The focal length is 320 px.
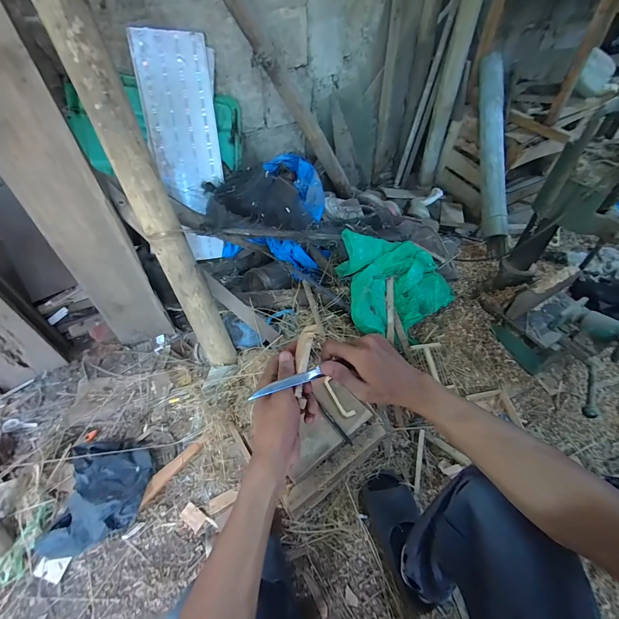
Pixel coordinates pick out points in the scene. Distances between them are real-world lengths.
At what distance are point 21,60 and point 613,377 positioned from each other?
5.309 feet

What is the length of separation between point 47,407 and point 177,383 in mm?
372

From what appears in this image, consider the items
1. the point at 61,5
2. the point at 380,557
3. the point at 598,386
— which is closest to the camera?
the point at 61,5

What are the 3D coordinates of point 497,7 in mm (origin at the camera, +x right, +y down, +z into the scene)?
(690, -1106, 1162)

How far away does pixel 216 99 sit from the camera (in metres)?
1.11

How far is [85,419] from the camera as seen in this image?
87.9cm

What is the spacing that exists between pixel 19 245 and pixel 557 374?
167.8 cm

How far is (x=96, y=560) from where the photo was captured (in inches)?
27.14

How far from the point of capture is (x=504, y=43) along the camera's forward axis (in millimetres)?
1598

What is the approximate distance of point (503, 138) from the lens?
119.0 cm

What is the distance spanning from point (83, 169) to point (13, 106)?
14.6 centimetres

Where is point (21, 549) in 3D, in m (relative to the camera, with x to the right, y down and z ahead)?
(-0.629, 0.524, 0.692)

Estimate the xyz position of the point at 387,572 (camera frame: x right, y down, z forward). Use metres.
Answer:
(0.166, 0.557, 0.672)

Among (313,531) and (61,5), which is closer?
(61,5)

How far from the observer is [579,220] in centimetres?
72.5

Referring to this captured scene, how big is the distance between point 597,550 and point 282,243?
0.97 metres

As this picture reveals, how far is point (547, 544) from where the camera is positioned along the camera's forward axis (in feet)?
1.08

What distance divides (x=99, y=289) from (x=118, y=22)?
0.76 metres

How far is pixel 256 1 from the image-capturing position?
1021mm

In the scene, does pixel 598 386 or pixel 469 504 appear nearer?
pixel 469 504

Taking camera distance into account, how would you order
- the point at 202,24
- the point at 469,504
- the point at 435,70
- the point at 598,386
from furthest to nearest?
the point at 435,70 → the point at 202,24 → the point at 598,386 → the point at 469,504

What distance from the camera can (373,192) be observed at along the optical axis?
156.4cm
